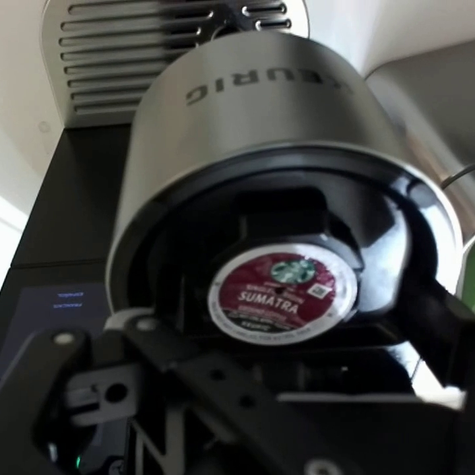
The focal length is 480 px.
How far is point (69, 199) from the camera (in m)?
0.324
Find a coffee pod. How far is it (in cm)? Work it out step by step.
Position in the image: (282, 293)
Opposite edges: (208, 299), (356, 287)
Size in the image = √((356 − 208)² + (299 − 287)²) = 148 px
Physical size ≈ 5.0 cm
Depth = focal length × physical size ÷ size in the image = 480 × 5.0 ÷ 148 = 16.2 cm
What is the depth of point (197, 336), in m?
0.185
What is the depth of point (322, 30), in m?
0.393
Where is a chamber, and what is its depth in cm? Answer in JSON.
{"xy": [283, 224], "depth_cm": 14.8}
